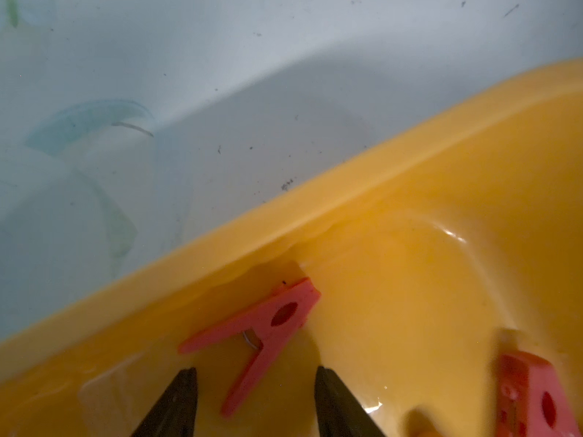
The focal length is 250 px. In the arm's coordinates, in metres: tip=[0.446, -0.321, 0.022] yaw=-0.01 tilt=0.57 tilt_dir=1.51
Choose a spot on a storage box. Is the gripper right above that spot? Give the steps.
Storage box: pixel (445, 244)
Spot straight below the gripper: (256, 370)
Error right in the picture: about 0.079 m
Error up in the picture: about 0.045 m
Picture right, in the arm's axes = (cos(yaw), sin(yaw)) = (cos(-0.01), sin(-0.01)) = (1.000, -0.010)
Picture up, in the arm's axes = (-sin(yaw), cos(yaw)) = (0.010, 1.000)
Move = error right * picture right + error up * picture up = 0.079 * (1.000, -0.010) + 0.045 * (0.010, 1.000) = (0.079, 0.044) m
Goal = tip + move = (0.446, -0.321) + (0.079, 0.044) = (0.525, -0.277) m
Distance to move = sqrt(0.079^2 + 0.044^2) = 0.090 m
Lined up (within 0.02 m)? 0.090 >= 0.02, so no
